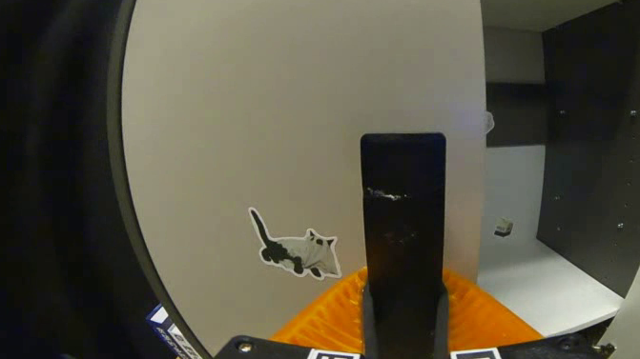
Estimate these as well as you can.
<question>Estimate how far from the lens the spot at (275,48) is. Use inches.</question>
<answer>6.6 inches</answer>
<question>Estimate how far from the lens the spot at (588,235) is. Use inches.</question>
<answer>11.6 inches</answer>
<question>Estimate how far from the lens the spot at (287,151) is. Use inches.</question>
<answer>7.2 inches</answer>
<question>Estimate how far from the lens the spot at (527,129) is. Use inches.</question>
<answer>15.1 inches</answer>
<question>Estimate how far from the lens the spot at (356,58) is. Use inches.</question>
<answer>6.3 inches</answer>
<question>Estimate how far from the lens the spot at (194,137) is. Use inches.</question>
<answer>7.6 inches</answer>
